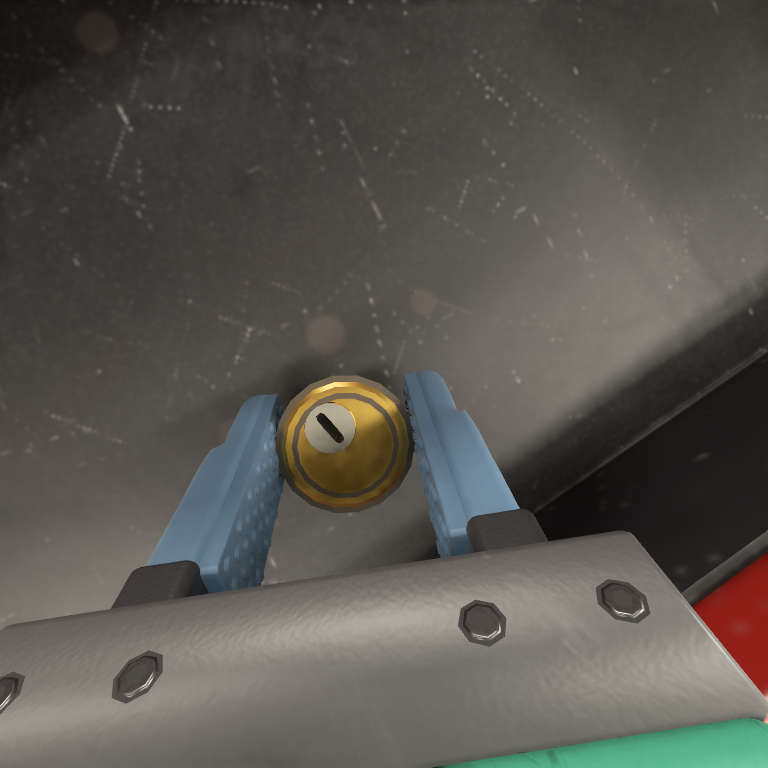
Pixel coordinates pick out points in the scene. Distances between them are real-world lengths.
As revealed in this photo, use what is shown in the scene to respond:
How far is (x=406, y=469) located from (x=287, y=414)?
0.110 ft

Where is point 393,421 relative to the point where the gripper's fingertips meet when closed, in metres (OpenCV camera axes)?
(0.013, 0.002, -0.017)

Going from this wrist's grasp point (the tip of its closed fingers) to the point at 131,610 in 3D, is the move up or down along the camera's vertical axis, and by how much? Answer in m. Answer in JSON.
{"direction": "down", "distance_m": 0.019}

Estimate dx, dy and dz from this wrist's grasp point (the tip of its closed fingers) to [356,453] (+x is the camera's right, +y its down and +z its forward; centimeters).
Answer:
(0.4, 1.0, -1.7)

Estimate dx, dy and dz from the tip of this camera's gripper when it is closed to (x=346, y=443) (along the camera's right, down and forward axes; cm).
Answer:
(0.2, 0.7, -1.8)

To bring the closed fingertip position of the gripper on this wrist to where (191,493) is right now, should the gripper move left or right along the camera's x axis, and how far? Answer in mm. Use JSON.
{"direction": "left", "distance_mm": 26}

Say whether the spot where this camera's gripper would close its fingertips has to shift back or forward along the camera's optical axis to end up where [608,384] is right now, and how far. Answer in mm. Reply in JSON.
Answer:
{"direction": "forward", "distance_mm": 24}

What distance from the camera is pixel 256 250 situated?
13.1 cm

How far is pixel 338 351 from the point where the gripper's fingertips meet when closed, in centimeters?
2.4

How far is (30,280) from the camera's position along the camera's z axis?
125 mm

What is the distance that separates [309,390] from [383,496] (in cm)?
3.3

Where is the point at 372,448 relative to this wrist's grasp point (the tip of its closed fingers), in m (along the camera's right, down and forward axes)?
(0.008, 0.009, -0.017)

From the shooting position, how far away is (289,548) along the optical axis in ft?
0.444

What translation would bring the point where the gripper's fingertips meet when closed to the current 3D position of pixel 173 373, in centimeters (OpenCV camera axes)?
(-5.6, -1.1, 1.0)

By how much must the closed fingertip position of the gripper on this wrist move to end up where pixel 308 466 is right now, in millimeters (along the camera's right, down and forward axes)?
(-8, 13, -18)

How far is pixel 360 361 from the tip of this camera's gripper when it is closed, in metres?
0.022

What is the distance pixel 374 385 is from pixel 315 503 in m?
0.033

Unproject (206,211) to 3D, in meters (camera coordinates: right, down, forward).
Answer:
(-0.056, -0.054, 0.129)

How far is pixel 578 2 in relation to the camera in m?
0.138

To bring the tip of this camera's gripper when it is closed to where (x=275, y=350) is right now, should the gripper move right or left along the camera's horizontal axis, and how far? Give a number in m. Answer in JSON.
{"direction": "left", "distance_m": 0.024}
